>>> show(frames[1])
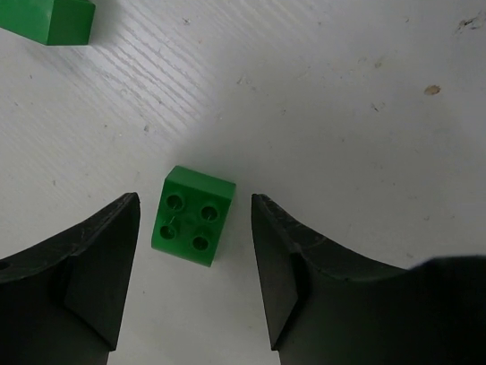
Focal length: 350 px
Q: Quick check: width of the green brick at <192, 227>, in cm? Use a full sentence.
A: The estimated width of the green brick at <192, 227> is 3.1 cm.
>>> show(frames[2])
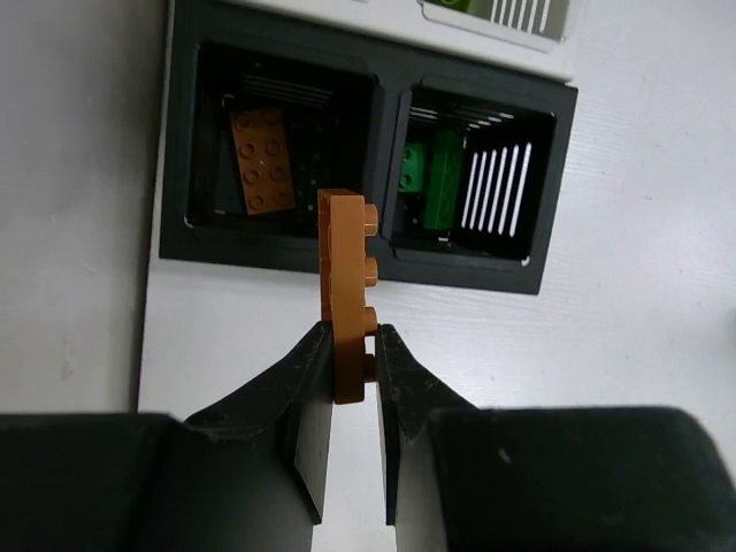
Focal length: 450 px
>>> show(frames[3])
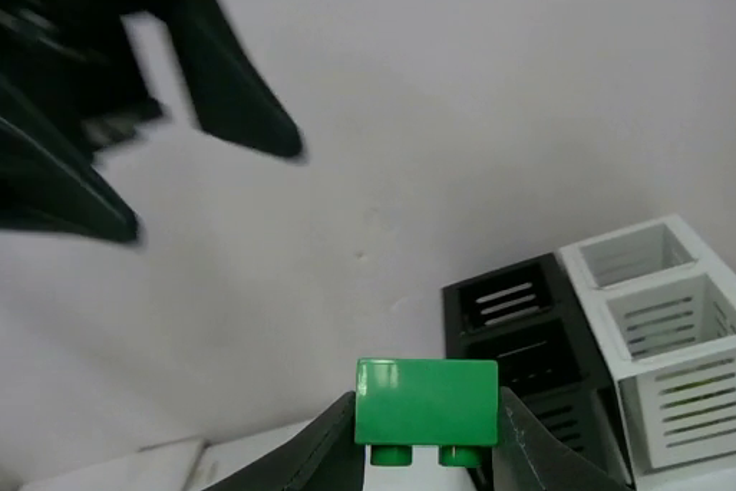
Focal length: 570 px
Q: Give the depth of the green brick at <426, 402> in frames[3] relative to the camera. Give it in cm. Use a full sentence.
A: The camera is separated from the green brick at <426, 402> in frames[3] by 12.6 cm.
